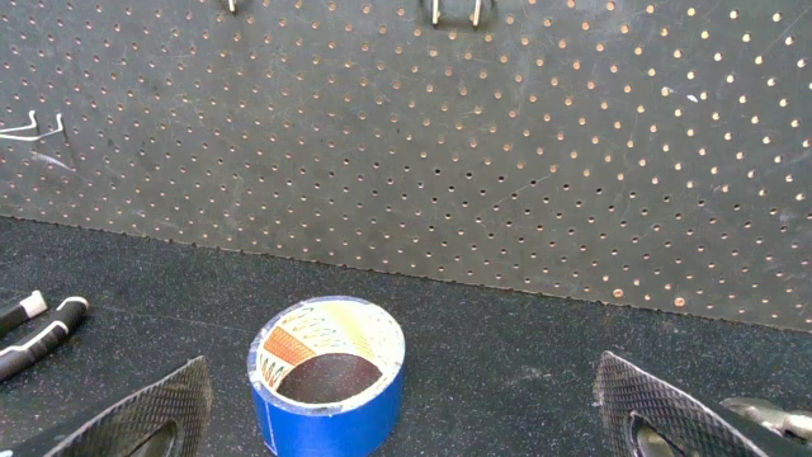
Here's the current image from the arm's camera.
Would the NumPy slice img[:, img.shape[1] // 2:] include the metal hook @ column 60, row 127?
No.
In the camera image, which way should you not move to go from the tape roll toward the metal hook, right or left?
Right.
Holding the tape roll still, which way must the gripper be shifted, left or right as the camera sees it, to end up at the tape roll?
Left.
